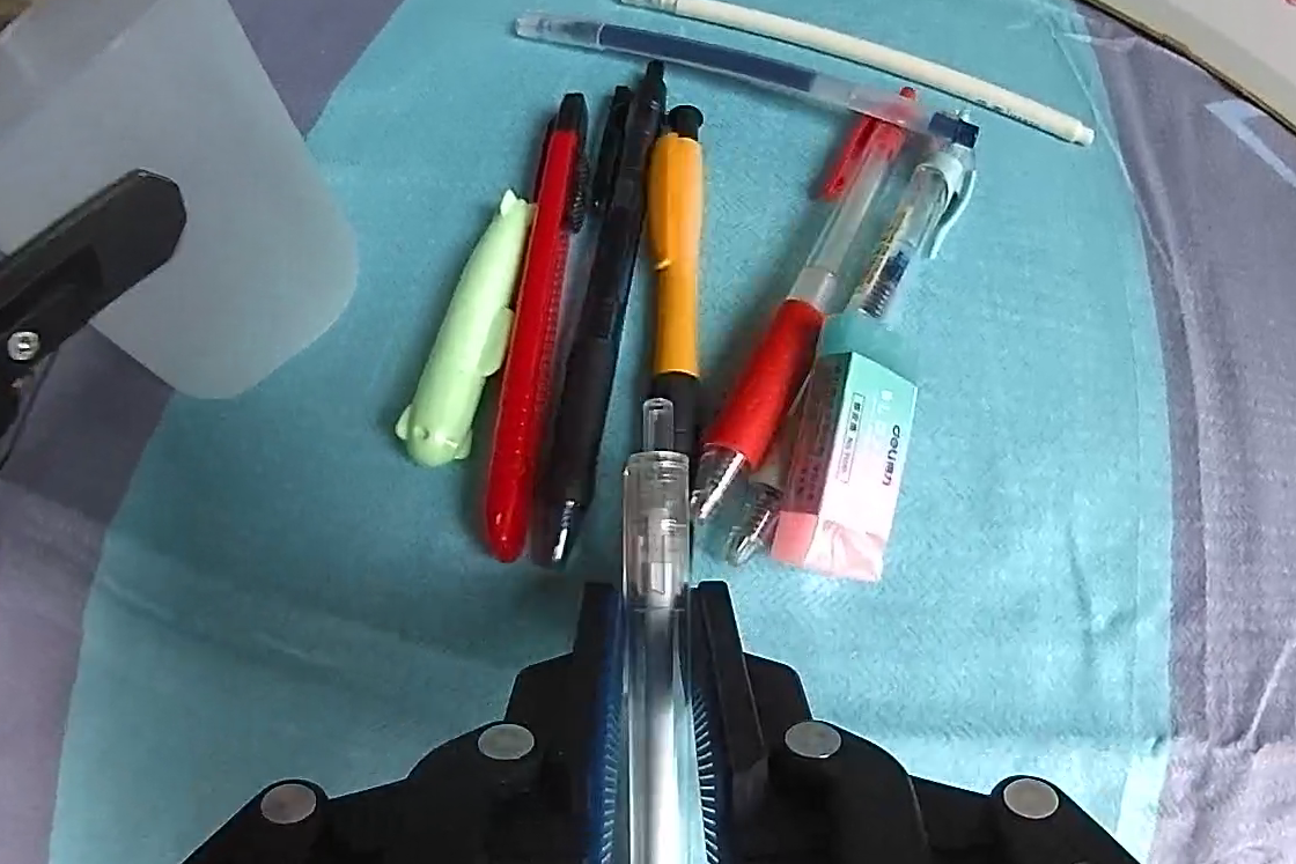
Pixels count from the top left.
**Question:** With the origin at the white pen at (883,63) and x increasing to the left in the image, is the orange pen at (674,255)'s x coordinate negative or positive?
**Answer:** Positive.

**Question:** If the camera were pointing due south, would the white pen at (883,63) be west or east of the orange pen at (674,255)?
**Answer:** West.

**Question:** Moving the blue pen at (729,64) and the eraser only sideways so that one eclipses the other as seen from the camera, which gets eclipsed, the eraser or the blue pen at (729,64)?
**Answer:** The blue pen.

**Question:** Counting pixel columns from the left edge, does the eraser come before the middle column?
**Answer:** No.

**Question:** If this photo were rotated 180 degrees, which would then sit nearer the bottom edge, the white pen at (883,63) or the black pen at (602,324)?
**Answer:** The white pen.

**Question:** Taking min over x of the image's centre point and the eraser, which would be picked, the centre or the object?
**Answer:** The centre.

